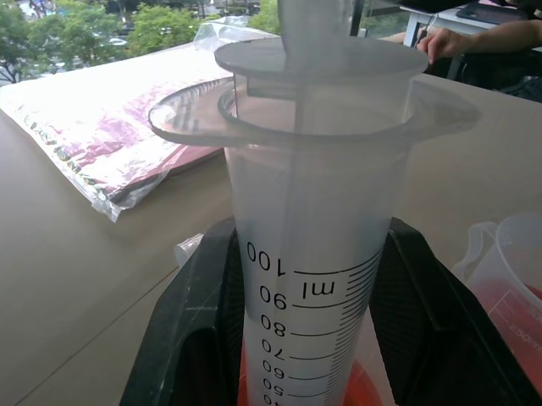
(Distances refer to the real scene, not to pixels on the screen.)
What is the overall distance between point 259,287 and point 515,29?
1116 mm

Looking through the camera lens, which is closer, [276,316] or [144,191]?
[276,316]

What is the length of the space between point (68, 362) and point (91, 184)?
164 millimetres

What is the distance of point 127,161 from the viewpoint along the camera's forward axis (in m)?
0.33

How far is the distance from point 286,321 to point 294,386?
2.5cm

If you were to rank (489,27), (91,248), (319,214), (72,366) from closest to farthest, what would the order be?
(319,214), (72,366), (91,248), (489,27)

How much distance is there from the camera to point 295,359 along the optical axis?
8.2 cm

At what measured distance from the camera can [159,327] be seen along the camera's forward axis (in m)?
0.06

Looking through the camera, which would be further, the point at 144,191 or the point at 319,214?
the point at 144,191

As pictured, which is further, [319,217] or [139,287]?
[139,287]

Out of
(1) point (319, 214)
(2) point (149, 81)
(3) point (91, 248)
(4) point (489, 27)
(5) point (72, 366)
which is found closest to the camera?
(1) point (319, 214)

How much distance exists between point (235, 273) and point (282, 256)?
11 mm

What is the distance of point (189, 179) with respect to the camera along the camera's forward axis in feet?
1.12

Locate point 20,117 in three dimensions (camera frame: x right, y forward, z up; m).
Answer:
(-0.293, 0.387, 0.104)

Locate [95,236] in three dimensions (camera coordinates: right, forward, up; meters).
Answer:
(-0.147, 0.280, -0.026)

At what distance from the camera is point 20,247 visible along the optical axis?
0.26m

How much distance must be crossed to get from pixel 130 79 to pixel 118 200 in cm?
27.7

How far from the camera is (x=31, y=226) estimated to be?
280 mm

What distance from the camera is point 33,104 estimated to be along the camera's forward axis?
16.35 inches

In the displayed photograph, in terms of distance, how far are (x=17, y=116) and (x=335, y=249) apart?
0.46 metres

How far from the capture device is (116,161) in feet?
1.08

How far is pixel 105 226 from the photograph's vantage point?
28.9 cm

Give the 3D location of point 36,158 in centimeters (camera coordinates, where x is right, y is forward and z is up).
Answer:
(-24.5, 34.7, 4.9)
